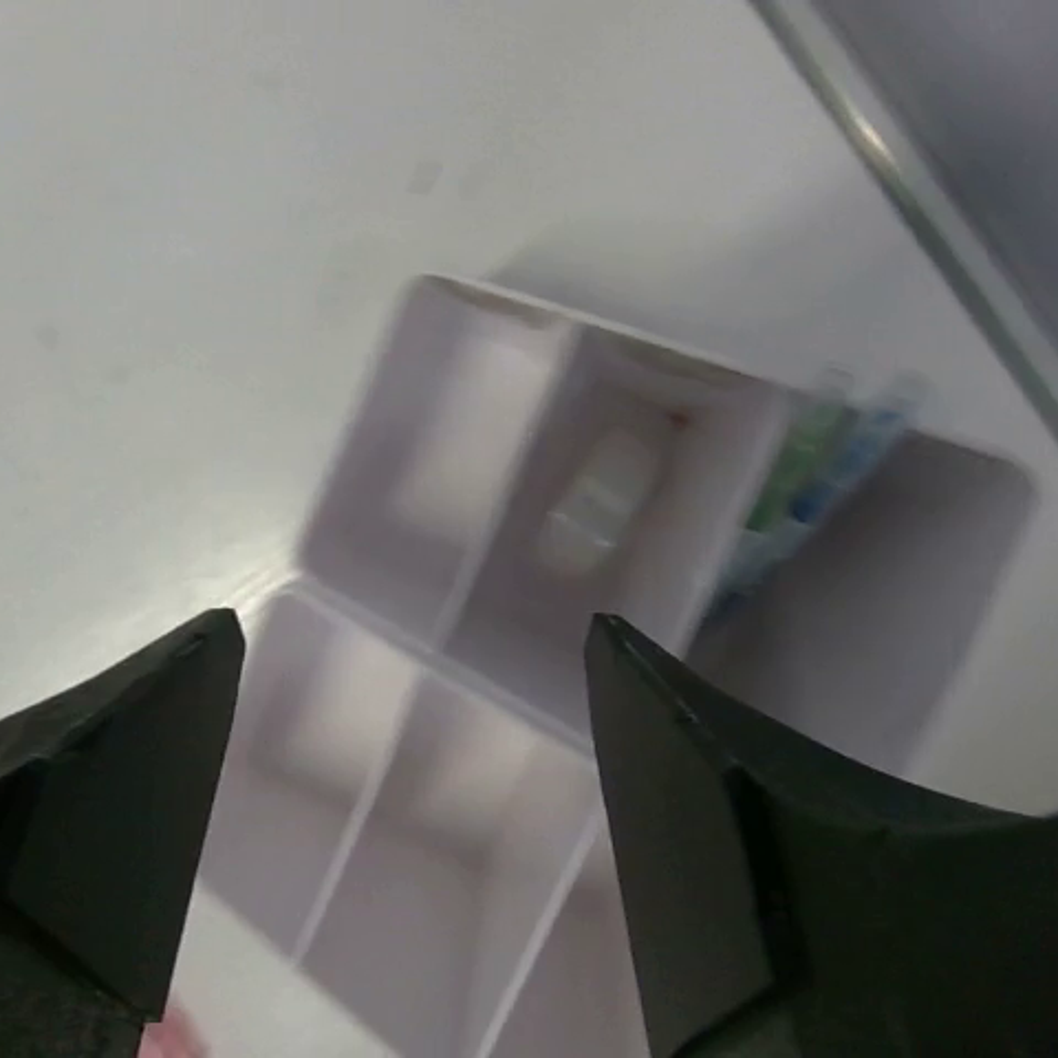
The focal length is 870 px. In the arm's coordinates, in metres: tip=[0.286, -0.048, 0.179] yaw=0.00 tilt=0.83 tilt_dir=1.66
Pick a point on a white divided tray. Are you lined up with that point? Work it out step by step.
White divided tray: at (380, 397)
Where the gripper would land if lowered vertically: (456, 575)
Gap right in the picture ~ -0.025 m
Gap up in the picture ~ 0.051 m
Picture right, in the arm's axes = (cos(yaw), sin(yaw)) = (cos(0.00), sin(0.00)) = (1.000, 0.000)
Picture up, in the arm's axes = (-sin(yaw), cos(yaw)) = (0.000, 1.000)
Move = gap right * picture right + gap up * picture up = -0.025 * (1.000, 0.000) + 0.051 * (0.000, 1.000) = (-0.025, 0.051) m
Goal = tip + move = (0.286, -0.048) + (-0.025, 0.051) = (0.261, 0.003) m
Distance to move = sqrt((-0.025)**2 + 0.051**2) = 0.057 m
Lined up (within 0.02 m)? 0.057 >= 0.02, so no
